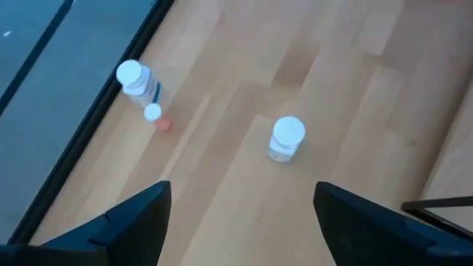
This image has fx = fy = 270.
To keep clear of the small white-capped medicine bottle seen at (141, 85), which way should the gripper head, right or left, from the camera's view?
right

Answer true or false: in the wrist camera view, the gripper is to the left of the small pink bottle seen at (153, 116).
false

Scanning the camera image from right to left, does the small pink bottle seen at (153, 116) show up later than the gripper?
yes

